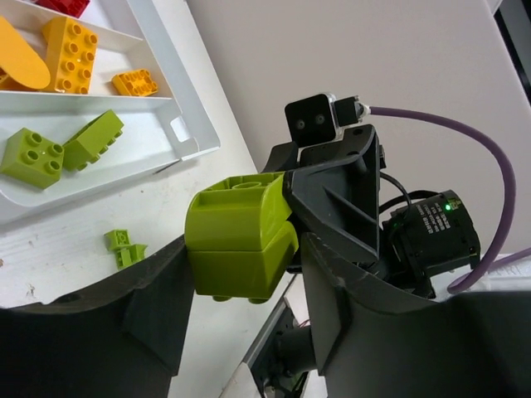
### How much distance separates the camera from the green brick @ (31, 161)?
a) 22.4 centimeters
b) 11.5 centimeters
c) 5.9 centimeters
a

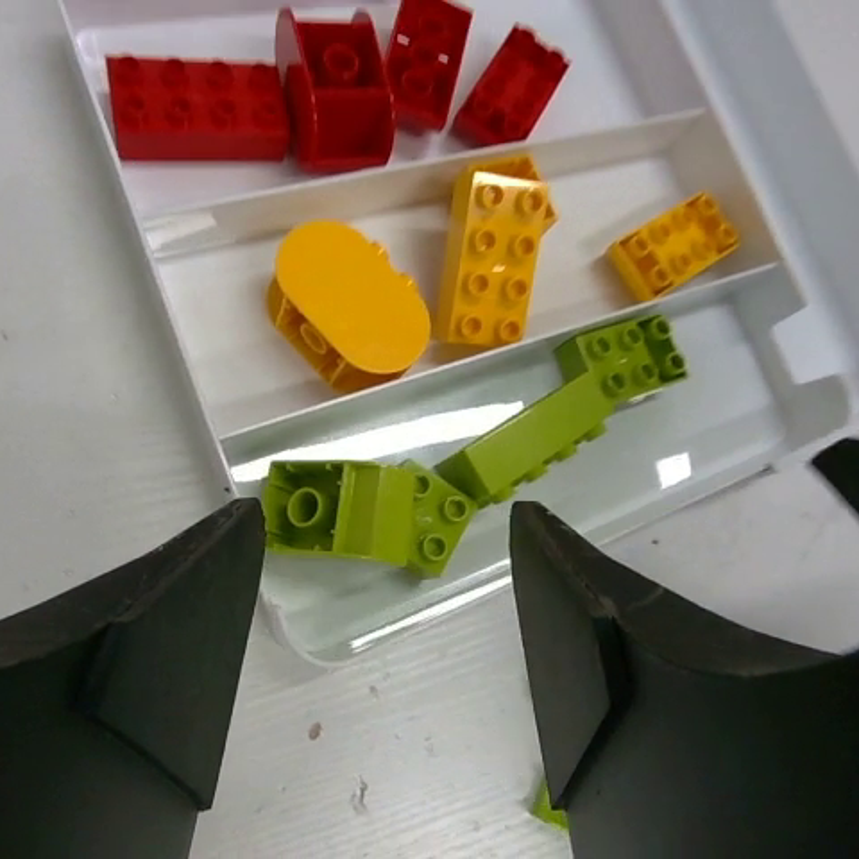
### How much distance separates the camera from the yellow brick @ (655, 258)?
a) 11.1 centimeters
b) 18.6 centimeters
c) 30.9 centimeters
c

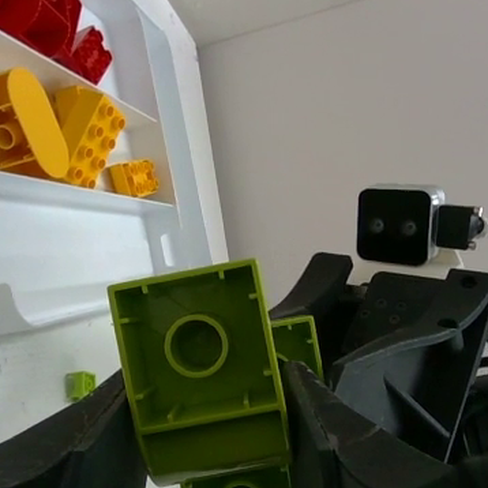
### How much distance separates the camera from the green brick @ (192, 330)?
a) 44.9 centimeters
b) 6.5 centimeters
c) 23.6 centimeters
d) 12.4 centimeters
d

